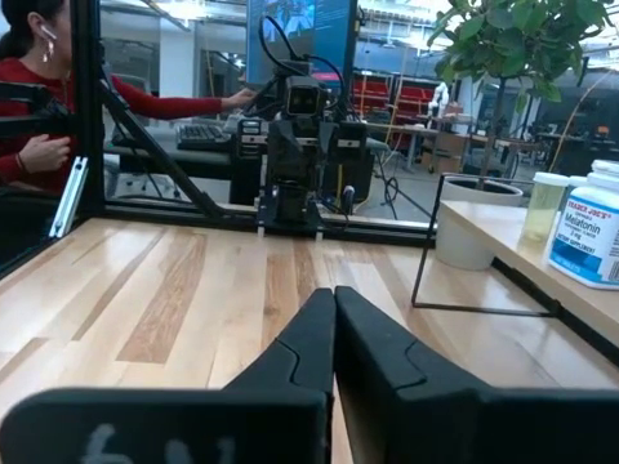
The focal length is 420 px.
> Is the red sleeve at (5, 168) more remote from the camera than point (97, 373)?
Yes
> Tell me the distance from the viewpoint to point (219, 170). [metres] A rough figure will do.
1.08 m
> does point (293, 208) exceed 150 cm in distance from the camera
No
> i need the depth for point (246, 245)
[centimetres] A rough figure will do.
72 cm
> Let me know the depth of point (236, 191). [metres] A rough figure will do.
1.04 m
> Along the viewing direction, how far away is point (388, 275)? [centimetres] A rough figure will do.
67 cm
